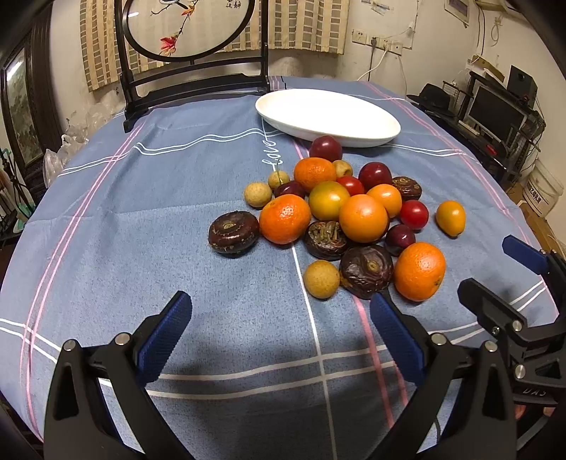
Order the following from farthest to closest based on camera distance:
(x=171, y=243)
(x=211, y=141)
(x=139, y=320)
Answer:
(x=211, y=141) → (x=171, y=243) → (x=139, y=320)

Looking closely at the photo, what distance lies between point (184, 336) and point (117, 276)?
88 mm

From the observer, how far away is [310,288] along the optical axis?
0.464ft

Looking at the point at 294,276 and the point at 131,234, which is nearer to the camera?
the point at 294,276

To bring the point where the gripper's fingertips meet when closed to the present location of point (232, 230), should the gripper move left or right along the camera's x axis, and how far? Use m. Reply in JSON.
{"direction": "left", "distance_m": 0.036}

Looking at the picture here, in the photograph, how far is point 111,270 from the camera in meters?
0.153

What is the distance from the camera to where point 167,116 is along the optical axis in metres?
0.376

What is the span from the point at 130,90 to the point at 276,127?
404 mm

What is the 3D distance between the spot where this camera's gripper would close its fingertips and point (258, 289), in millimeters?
27

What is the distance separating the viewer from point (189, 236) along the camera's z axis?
0.183 metres

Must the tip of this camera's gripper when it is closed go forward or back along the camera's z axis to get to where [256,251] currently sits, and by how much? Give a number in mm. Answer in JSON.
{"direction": "forward", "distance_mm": 44}

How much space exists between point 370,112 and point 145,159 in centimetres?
42.0

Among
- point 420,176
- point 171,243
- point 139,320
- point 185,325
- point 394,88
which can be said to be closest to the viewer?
point 185,325

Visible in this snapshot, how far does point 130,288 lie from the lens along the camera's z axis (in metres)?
0.146

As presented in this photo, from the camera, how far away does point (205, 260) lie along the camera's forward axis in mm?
168

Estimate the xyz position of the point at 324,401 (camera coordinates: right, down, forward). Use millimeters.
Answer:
(26, 100, 98)

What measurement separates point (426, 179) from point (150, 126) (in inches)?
19.39

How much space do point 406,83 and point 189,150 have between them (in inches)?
55.98

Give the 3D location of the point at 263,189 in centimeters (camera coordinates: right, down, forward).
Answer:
(-1.5, -4.0, 19.9)

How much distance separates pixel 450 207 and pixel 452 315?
114 millimetres

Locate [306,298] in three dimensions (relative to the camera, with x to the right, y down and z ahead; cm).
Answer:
(1.8, 4.6, 14.7)

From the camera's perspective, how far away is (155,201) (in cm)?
21.2

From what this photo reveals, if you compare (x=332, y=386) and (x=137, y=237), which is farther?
(x=137, y=237)

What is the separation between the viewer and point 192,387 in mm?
102

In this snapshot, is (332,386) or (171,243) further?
(171,243)

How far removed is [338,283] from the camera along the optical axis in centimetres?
14.0

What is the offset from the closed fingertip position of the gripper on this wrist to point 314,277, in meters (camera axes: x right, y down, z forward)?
(0.023, -0.005, 0.008)
